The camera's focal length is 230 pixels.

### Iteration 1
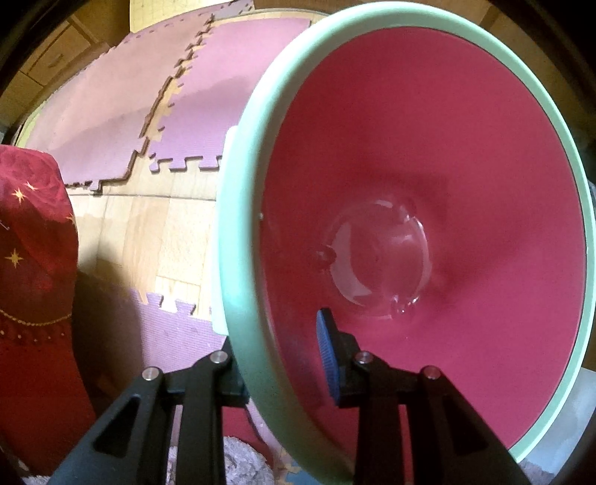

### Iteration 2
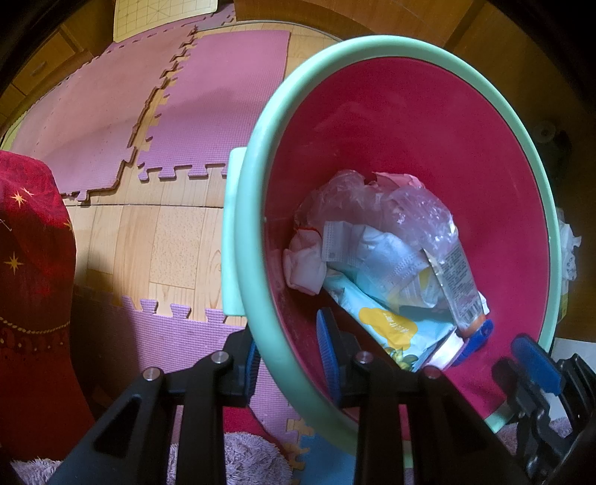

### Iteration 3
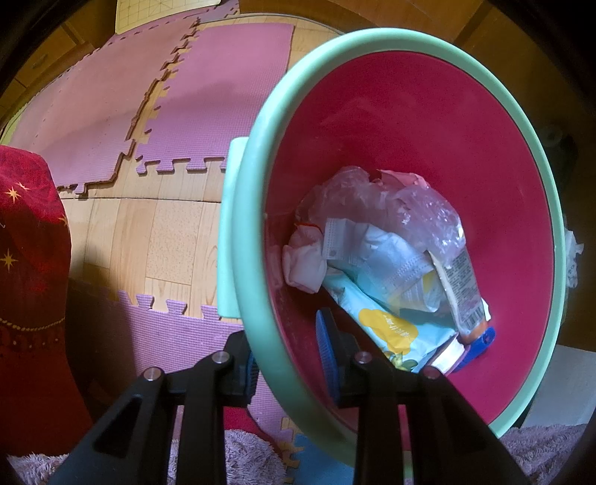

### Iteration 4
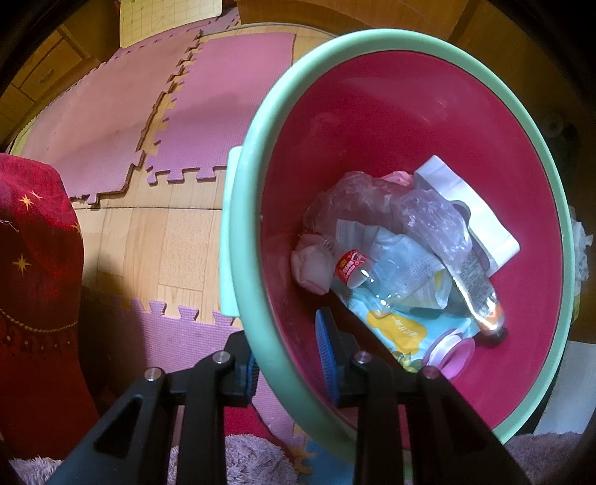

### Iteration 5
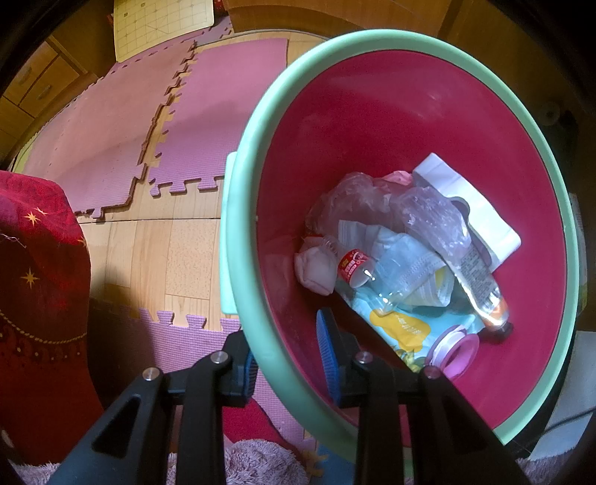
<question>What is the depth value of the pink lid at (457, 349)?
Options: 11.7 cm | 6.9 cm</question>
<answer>11.7 cm</answer>
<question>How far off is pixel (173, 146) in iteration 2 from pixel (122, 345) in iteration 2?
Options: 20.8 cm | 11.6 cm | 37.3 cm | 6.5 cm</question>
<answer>37.3 cm</answer>
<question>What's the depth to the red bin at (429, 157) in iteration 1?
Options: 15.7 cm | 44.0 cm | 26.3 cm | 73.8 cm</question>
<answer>15.7 cm</answer>
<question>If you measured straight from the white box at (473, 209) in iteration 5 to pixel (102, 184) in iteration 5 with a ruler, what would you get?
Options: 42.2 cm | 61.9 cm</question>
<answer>61.9 cm</answer>
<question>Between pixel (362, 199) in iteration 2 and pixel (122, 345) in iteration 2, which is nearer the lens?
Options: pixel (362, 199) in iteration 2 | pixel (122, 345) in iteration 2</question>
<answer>pixel (362, 199) in iteration 2</answer>
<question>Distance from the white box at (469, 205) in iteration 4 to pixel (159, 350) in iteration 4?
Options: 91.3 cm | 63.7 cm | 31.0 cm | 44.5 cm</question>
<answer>44.5 cm</answer>
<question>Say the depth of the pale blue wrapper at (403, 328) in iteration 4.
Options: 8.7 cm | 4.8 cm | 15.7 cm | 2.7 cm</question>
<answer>15.7 cm</answer>
